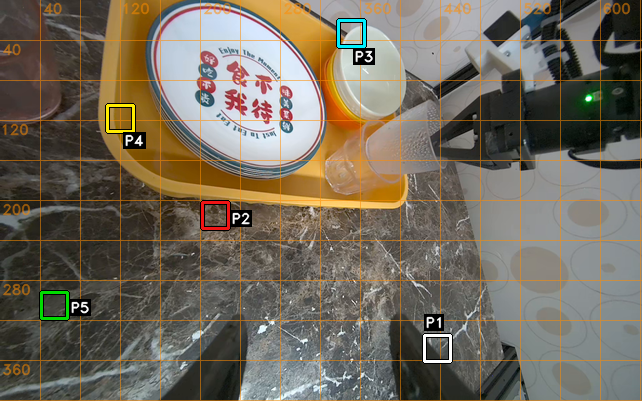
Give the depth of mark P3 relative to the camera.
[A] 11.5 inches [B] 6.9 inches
[A]

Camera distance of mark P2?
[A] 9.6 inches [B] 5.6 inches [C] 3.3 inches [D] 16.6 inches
[A]

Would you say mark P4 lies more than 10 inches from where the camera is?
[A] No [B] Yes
[A]

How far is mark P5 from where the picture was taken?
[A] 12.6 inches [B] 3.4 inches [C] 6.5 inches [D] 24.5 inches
[C]

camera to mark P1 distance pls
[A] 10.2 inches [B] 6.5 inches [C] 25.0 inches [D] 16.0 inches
[D]

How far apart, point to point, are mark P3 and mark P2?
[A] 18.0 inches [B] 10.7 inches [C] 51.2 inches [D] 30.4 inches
[B]

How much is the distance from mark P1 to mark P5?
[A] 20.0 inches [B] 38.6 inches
[A]

